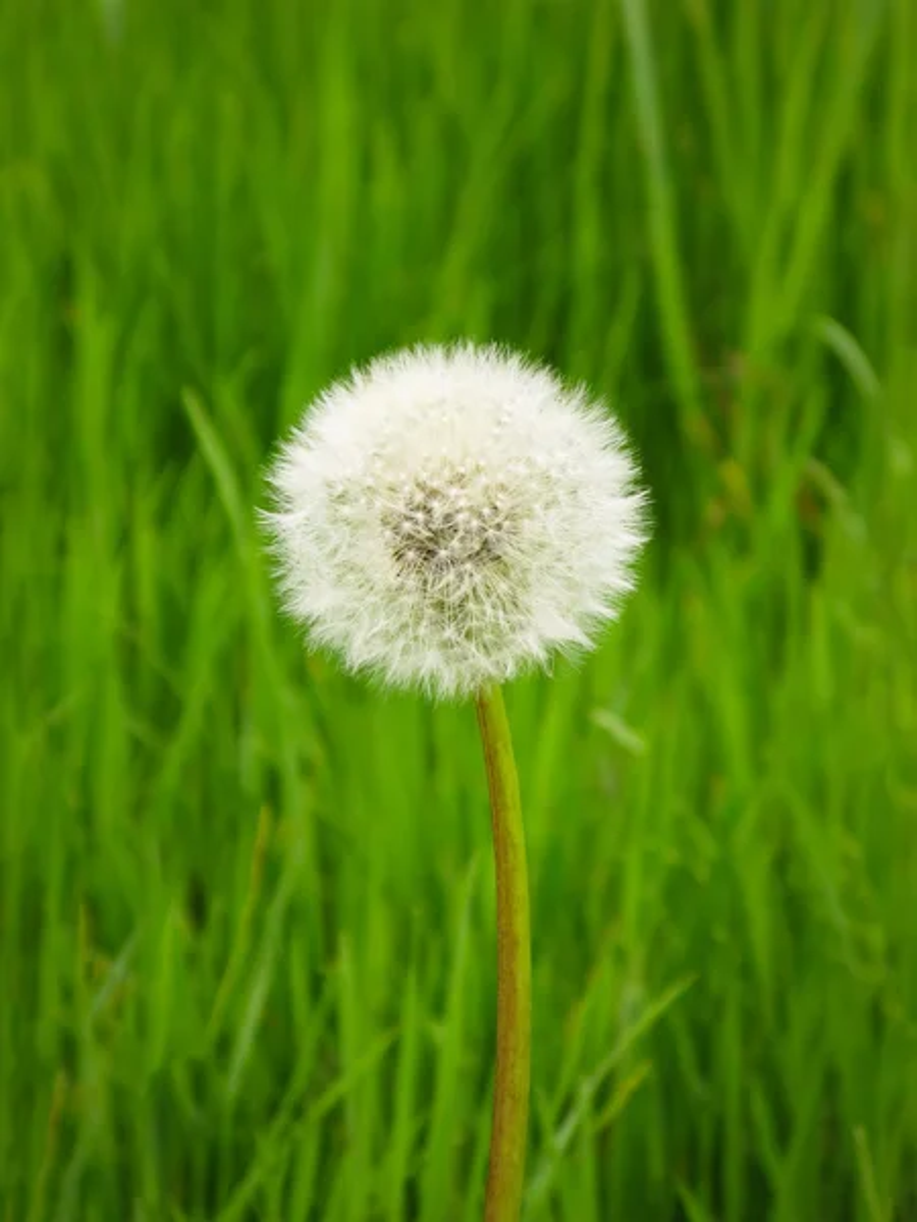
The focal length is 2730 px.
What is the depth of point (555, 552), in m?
0.33
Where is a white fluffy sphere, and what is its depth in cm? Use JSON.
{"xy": [453, 520], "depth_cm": 31.7}
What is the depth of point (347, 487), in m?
0.33
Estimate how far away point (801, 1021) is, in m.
0.42
